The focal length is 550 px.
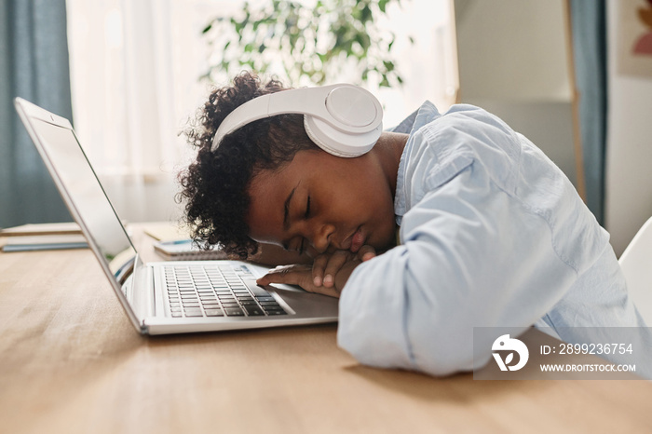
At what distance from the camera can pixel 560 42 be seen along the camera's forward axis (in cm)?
265

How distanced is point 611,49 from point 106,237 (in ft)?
8.89

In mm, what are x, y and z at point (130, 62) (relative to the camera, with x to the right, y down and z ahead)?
(-945, -747, 2666)

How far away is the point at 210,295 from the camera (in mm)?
747

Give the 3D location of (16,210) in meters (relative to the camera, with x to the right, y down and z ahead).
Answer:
(-1.46, -0.03, 2.60)

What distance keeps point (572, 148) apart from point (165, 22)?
207 centimetres

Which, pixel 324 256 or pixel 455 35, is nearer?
pixel 324 256

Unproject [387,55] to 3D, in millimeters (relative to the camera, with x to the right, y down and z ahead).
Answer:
(325, -847, 2885)

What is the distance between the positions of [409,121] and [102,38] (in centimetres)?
212

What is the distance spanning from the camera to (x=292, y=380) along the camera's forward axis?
0.44m

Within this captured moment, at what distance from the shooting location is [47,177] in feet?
8.61

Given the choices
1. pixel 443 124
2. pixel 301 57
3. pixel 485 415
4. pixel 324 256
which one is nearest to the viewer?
pixel 485 415

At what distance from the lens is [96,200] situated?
0.77 m

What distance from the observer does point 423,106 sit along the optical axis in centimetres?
89

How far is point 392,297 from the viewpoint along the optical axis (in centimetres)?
48

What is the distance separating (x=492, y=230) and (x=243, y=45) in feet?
7.29

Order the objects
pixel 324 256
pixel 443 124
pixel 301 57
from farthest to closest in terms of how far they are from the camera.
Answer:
pixel 301 57 > pixel 324 256 > pixel 443 124

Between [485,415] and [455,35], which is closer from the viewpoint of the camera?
[485,415]

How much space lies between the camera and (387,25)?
9.86 feet

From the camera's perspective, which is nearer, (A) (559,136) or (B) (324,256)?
(B) (324,256)

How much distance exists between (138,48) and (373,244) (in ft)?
7.32

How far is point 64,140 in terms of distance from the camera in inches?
31.5

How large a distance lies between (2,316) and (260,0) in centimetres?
243
